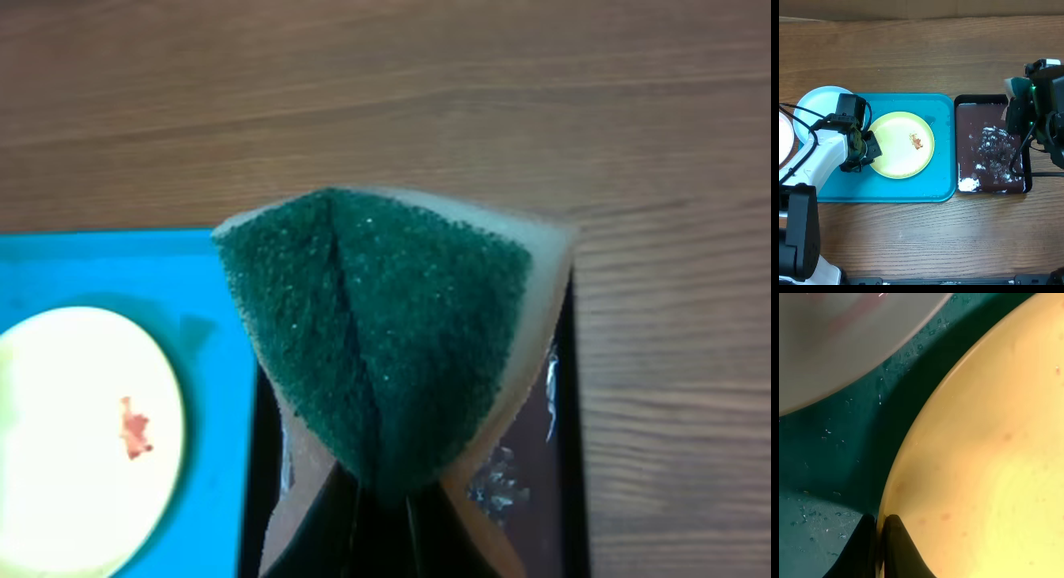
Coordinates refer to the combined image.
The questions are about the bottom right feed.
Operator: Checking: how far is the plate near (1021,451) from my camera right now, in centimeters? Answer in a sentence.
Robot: In camera coordinates, the plate near (1021,451) has a depth of 10.5 centimeters.
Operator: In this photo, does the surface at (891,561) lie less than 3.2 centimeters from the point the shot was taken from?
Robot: No
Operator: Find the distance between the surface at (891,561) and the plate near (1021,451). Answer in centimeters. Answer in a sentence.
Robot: As the crow flies, the surface at (891,561) to the plate near (1021,451) is 6.7 centimeters.
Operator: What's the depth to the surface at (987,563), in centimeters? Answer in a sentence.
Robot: Along the camera's viewing axis, the surface at (987,563) is 11.7 centimeters out.
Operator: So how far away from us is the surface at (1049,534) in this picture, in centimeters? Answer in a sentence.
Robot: The surface at (1049,534) lies at roughly 12.2 centimeters from the camera.
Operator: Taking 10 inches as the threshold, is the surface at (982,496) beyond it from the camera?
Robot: No
